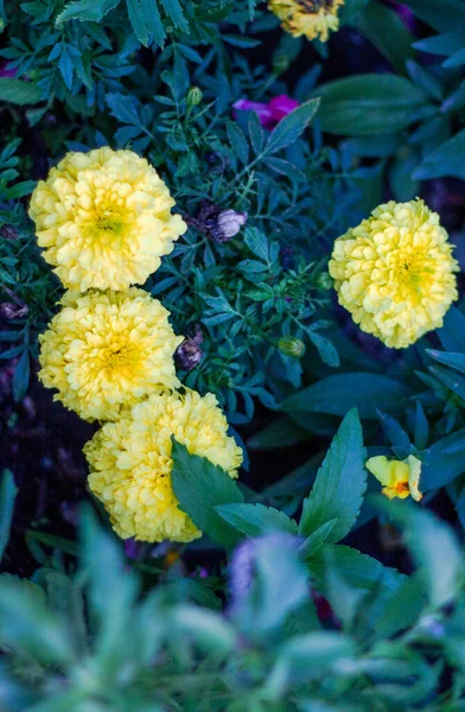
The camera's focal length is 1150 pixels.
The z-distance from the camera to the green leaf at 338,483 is 44.0 cm.
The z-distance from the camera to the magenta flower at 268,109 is 53.7 cm.
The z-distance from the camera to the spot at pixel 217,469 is 43.0 cm.
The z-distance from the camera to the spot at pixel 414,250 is 44.7 cm.
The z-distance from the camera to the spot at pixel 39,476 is 54.5 cm.
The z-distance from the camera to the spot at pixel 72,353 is 41.8 cm.
